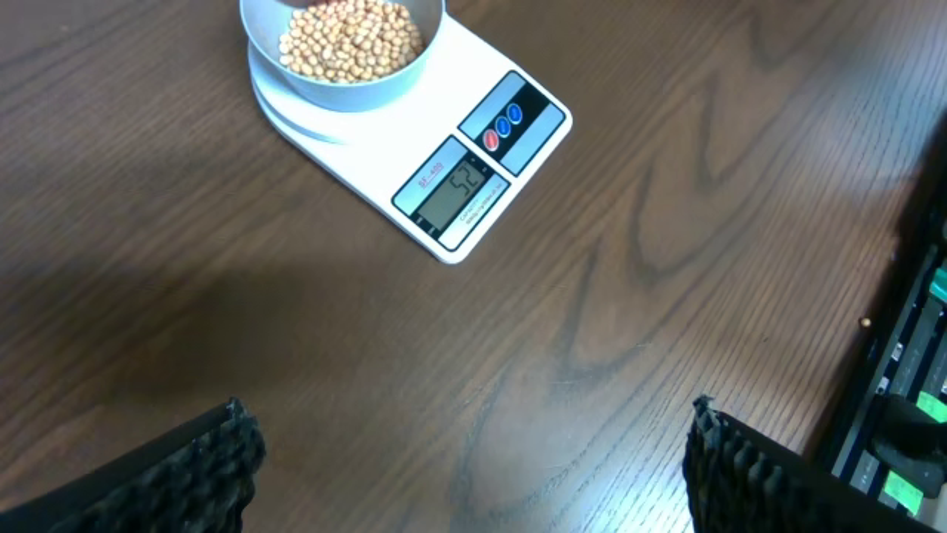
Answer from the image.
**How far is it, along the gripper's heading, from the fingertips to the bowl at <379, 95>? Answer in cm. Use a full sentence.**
The axial distance from the jaws to the bowl at <379, 95> is 23.9 centimetres.

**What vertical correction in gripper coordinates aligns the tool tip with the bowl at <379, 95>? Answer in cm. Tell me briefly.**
You'd move 3.7 centimetres up.

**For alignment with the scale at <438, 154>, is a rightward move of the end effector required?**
No

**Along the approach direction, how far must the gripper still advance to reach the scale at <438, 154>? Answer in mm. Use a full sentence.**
The gripper's remaining advance to be level with the scale at <438, 154> is 264 millimetres.

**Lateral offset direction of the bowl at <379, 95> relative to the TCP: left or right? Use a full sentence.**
Compared with the jaws, the bowl at <379, 95> is off to the left.

